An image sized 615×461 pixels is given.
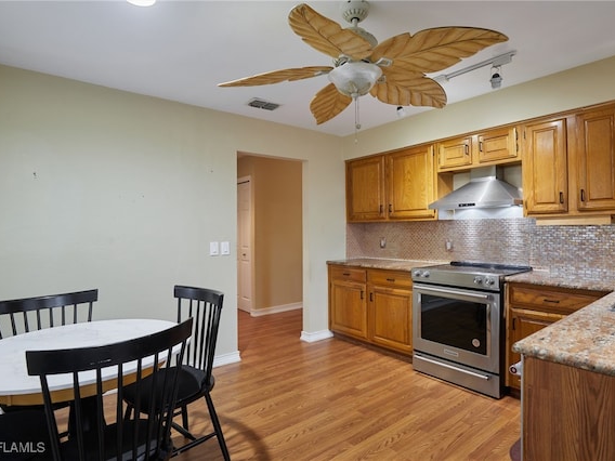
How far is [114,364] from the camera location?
126 centimetres

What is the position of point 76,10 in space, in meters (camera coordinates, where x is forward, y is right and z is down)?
(2.00, -1.24, -1.18)

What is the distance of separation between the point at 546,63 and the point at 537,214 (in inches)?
44.6

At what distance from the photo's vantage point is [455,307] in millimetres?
3030

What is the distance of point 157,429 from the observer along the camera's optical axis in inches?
58.5

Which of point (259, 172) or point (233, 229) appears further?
point (259, 172)

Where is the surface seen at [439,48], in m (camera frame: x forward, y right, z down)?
(1.57, 0.57, -0.79)

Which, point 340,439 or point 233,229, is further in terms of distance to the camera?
point 233,229

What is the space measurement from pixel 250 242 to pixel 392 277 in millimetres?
2803

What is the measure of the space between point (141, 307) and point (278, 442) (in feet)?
5.52

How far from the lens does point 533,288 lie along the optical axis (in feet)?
8.52

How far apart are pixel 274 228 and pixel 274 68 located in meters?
3.43

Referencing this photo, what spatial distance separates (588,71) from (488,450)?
2.67 m

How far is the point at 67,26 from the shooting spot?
7.09ft

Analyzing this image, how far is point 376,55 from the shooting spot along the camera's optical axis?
5.42 feet

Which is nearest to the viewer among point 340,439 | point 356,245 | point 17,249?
point 340,439

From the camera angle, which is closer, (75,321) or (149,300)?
(75,321)

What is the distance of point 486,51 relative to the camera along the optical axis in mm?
2404

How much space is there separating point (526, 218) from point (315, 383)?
2310 millimetres

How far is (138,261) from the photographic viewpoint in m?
3.18

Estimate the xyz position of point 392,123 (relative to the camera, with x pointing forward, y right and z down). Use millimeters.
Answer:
(4019, 941, -1177)

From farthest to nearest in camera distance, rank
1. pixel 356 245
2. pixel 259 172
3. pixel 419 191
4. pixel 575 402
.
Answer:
pixel 259 172 → pixel 356 245 → pixel 419 191 → pixel 575 402

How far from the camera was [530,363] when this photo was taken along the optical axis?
116cm
